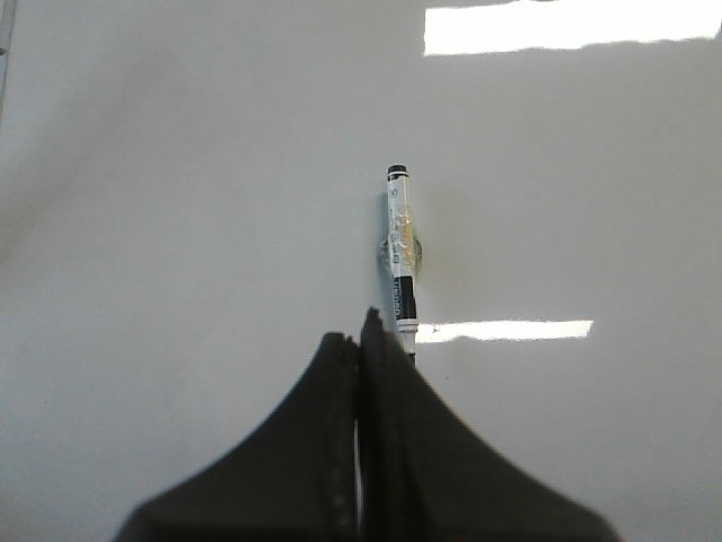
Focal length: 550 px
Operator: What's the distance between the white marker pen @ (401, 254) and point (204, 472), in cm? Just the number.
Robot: 30.5
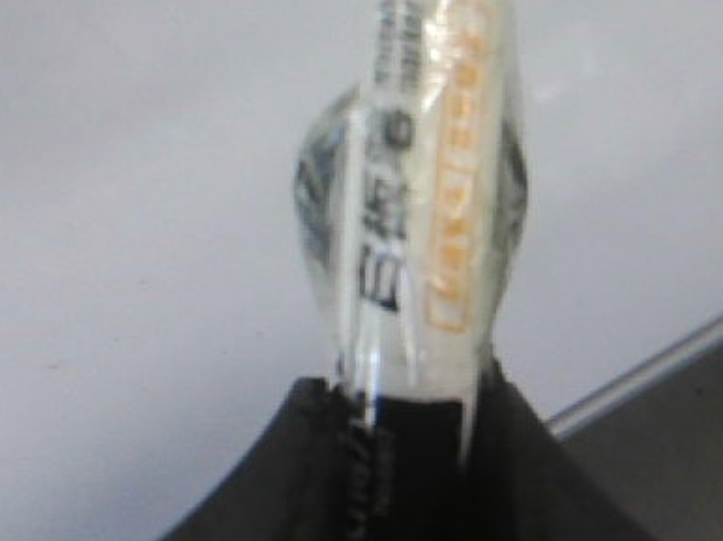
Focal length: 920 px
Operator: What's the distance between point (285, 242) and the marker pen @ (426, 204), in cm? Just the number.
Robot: 25.0
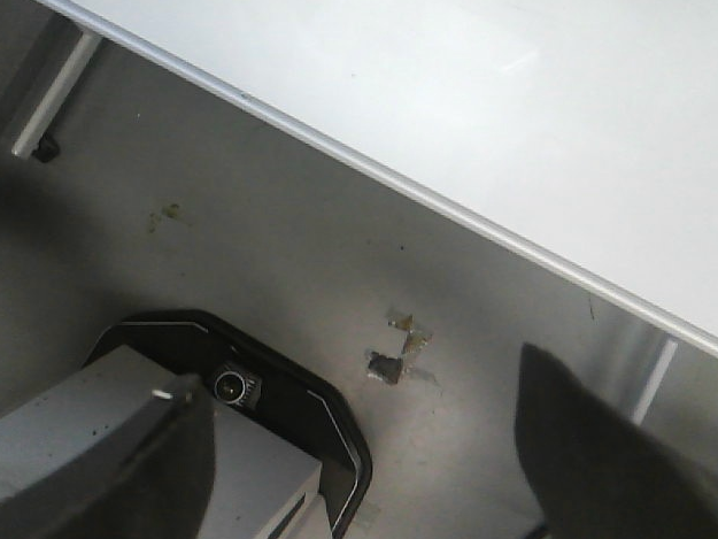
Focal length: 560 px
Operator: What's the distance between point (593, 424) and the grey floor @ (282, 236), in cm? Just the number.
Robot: 105.1
